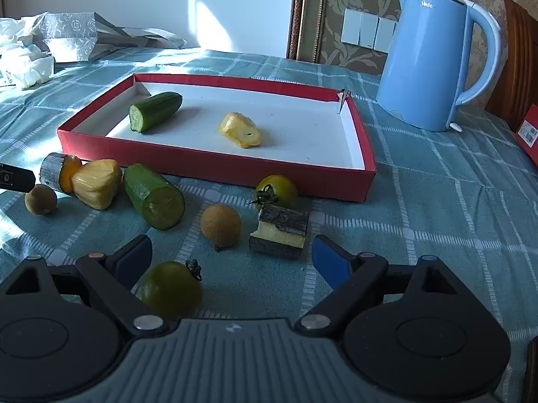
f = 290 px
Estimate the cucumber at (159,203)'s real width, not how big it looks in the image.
3.2cm
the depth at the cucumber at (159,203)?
20.1cm
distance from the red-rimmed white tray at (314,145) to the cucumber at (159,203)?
19.1cm
